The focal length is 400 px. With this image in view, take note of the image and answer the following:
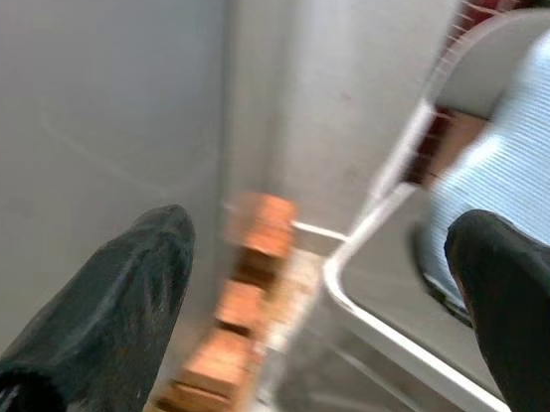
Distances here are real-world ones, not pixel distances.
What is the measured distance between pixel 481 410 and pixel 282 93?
674 mm

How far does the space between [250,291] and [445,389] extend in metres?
0.408

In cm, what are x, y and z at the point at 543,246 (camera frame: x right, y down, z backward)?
(5.1, 0.8, -7.5)

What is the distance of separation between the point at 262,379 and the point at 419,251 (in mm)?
463

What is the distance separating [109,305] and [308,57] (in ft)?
2.701

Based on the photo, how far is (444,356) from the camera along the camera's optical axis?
47.2 cm

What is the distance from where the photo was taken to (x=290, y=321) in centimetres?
94.0

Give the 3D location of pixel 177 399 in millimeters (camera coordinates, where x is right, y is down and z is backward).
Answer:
(-180, 358, -739)

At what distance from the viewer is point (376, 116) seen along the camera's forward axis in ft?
2.772

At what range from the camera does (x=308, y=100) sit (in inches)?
33.88

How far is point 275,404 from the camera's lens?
81.4 centimetres

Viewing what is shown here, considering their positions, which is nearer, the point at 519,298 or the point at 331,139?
the point at 519,298

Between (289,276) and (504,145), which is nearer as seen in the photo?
(504,145)

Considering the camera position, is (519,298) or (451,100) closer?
(519,298)

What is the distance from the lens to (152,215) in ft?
0.306

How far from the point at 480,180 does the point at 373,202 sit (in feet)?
0.634

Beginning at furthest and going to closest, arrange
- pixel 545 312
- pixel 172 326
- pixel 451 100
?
pixel 451 100
pixel 172 326
pixel 545 312

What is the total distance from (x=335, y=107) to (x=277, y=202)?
256 mm

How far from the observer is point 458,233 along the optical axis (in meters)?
0.097

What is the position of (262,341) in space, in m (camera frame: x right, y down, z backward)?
(-0.030, 0.303, -0.896)

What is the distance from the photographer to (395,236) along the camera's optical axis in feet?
2.026

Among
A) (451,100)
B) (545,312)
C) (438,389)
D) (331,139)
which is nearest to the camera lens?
(545,312)

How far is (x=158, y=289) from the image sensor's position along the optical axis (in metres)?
0.079
